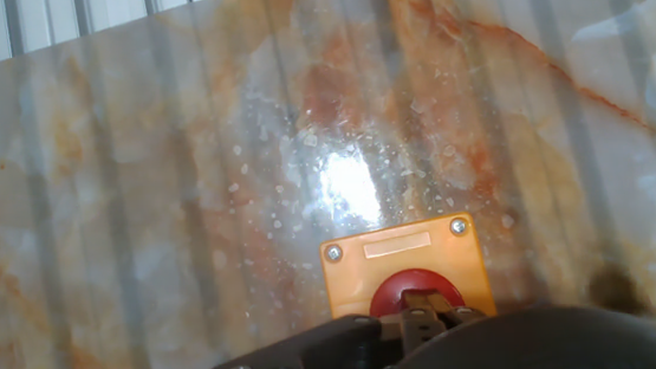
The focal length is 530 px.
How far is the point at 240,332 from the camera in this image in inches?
12.14

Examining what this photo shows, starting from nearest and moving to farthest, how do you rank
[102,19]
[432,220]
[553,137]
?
[432,220]
[553,137]
[102,19]

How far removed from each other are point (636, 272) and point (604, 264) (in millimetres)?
17

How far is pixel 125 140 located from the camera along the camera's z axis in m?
0.327

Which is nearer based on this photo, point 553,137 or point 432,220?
point 432,220

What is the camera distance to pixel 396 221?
12.16 inches

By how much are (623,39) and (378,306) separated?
224 mm

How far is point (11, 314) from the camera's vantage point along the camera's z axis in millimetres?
319

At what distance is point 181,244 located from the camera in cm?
31.7

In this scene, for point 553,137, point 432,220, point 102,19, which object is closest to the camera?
point 432,220

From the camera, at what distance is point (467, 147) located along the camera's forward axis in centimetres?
31.1

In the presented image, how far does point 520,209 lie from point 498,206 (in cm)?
1.3

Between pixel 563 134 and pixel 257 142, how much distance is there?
179 mm

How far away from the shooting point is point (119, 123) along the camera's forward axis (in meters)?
0.328

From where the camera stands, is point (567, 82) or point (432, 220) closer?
point (432, 220)

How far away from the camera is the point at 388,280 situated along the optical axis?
219 mm

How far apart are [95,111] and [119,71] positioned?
0.029 m

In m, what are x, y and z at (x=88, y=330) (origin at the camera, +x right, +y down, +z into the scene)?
(-0.140, 0.085, 0.315)

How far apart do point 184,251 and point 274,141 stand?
8.4 cm

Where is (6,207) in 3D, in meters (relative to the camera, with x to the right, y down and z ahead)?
(-0.195, 0.014, 0.327)

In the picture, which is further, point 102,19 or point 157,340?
point 102,19

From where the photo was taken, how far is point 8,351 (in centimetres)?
31.7

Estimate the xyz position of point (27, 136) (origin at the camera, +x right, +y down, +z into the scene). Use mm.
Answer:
(-185, -29, 332)
